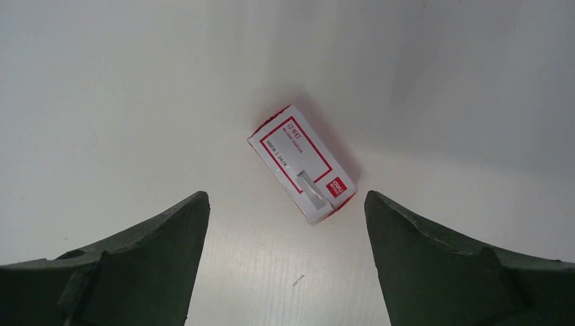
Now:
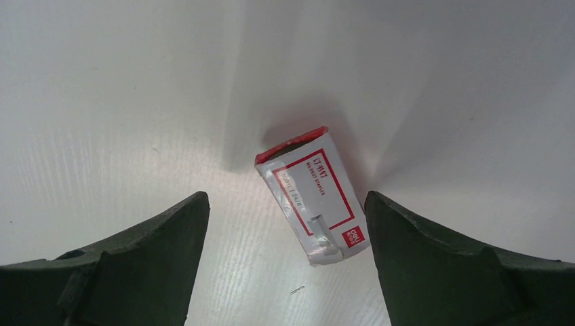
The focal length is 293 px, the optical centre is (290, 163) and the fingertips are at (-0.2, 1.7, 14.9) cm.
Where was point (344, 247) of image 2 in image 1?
[330, 198]
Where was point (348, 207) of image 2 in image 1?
[324, 160]
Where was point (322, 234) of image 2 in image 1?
[310, 189]
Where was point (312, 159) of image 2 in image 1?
[286, 125]
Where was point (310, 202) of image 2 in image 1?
[292, 161]
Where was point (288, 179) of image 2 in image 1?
[272, 144]
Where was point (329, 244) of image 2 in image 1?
[318, 198]
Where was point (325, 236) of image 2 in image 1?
[312, 190]
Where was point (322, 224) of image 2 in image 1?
[307, 179]
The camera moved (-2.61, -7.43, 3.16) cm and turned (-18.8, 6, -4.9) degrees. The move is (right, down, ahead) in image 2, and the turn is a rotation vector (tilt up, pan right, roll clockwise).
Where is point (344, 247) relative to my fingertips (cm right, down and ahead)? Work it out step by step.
In image 1: (330, 198)
Lens distortion: small
Without the rotation = (330, 198) rotated by (18.8, -6, 4.9) degrees = (300, 103)
Shift in y = 103 − 247 = -144 px
Pixels from centre = 103 − 163 = -60 px
Depth = (focal length × move down − pixels from centre × move ahead) ÷ shift = (293 × (-7.43) − (-60) × 3.16) ÷ (-144) = (-2176.99 − (-189.6)) ÷ (-144) = -1987.39 ÷ (-144) = 13.8 cm
Right of the camera = (x − centre x) × depth ÷ focal length = (344 − 290) × 13.8 ÷ 293 = 2.5 cm
Down from the camera = (y − centre y) × depth ÷ focal length = (247 − 163) × 13.8 ÷ 293 = 4.0 cm
From the fingertips = (right, down, depth) − fingertips = (2.5, 4.0, 13.8) − (-0.2, 1.7, 14.9) = (2.7, 2.3, -1.1) cm
If I closed now, would that point be between the fingertips? maybe
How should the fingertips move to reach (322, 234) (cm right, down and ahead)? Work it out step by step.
In image 1: (310, 189)
Lens distortion: small
Without the rotation = (310, 189) rotated by (18.8, -6, 4.9) degrees = (281, 92)
Shift in y = 92 − 234 = -142 px
Pixels from centre = 92 − 163 = -71 px
Depth = (focal length × move down − pixels from centre × move ahead) ÷ shift = (293 × (-7.43) − (-71) × 3.16) ÷ (-142) = (-2176.99 − (-224.36)) ÷ (-142) = -1952.63 ÷ (-142) = 13.8 cm
Right of the camera = (x − centre x) × depth ÷ focal length = (322 − 290) × 13.8 ÷ 293 = 1.5 cm
Down from the camera = (y − centre y) × depth ÷ focal length = (234 − 163) × 13.8 ÷ 293 = 3.3 cm
From the fingertips = (right, down, depth) − fingertips = (1.5, 3.3, 13.8) − (-0.2, 1.7, 14.9) = (1.7, 1.6, -1.1) cm
If I closed now, would that point be between the fingertips? yes
